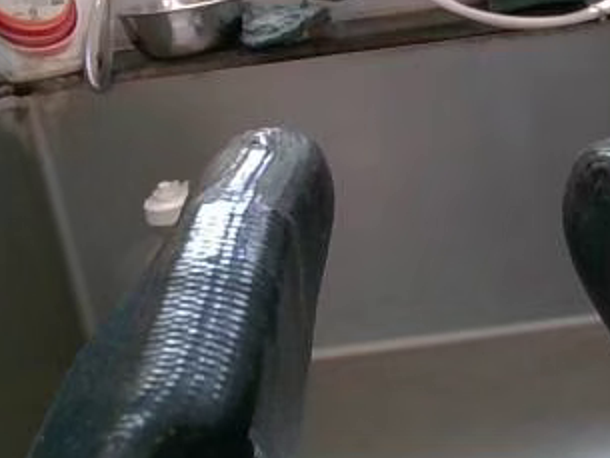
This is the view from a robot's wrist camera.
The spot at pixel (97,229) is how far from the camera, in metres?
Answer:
0.560 m
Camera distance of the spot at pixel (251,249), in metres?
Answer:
0.070 m
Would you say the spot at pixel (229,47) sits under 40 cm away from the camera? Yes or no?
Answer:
no
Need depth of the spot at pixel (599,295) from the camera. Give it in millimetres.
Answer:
93 mm
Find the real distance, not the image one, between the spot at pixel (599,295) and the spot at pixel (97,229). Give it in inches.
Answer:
19.6 in
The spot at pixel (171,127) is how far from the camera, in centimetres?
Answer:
52.8 cm
